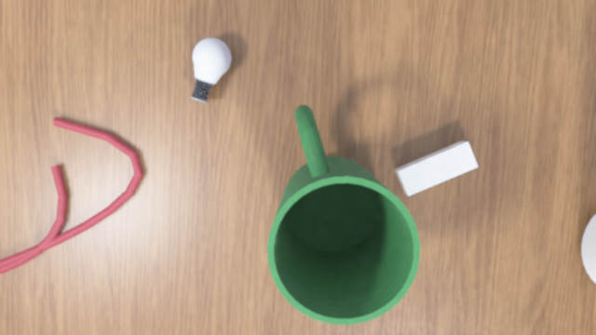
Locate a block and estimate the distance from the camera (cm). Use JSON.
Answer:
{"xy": [436, 167], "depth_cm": 29.6}

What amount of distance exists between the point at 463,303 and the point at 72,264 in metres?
0.287

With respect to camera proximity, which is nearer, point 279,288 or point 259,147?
point 279,288

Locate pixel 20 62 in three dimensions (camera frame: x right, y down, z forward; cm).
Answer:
(-19.4, -7.3, 30.9)

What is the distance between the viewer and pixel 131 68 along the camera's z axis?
30.7cm

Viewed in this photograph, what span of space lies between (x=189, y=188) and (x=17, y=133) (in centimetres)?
12.9

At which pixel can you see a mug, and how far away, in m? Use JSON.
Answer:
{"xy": [340, 238], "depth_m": 0.312}

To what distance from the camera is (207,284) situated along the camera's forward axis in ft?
1.058

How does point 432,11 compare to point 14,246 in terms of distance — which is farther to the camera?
point 14,246

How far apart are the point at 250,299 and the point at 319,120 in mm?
140

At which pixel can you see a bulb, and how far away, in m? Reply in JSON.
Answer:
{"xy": [209, 66], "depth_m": 0.283}

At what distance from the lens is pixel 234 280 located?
32.2 cm

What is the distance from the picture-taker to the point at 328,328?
324mm

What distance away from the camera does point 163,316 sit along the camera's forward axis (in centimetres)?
32.6

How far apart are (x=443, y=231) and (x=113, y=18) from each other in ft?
0.902

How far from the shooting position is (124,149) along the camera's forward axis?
0.307 metres

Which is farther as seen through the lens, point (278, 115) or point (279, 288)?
point (278, 115)

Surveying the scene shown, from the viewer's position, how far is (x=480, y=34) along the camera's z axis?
0.298 meters

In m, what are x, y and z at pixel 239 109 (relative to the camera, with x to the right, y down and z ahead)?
(-0.041, -0.041, 0.308)

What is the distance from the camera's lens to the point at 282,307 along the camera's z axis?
1.059ft
